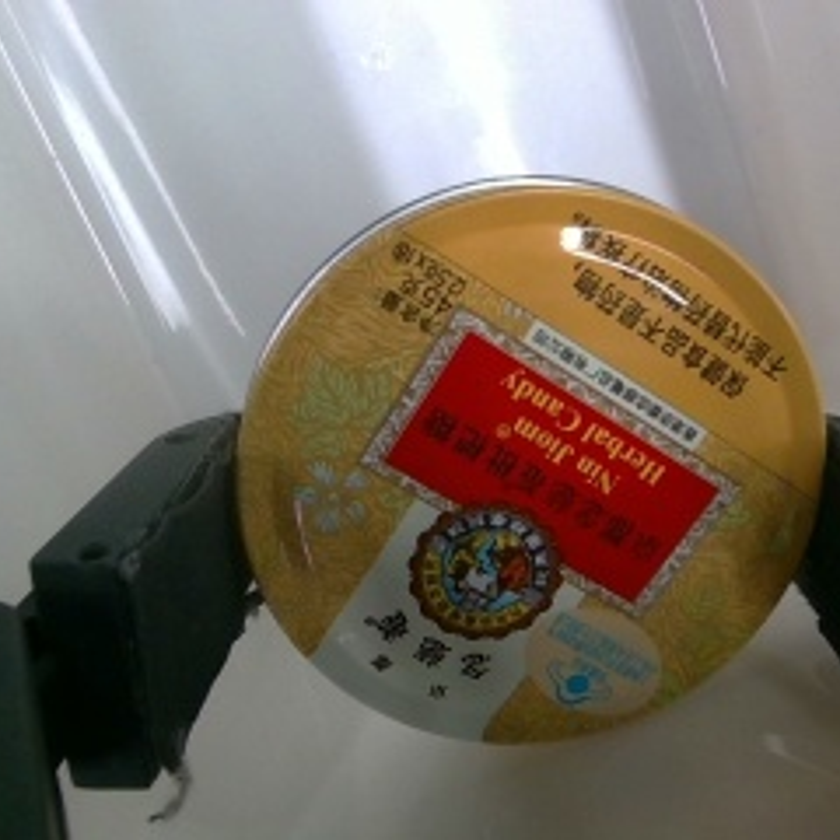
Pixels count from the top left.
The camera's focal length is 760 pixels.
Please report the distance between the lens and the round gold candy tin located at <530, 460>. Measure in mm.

77 millimetres

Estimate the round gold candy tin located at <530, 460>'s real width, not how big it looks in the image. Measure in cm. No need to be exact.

6 centimetres

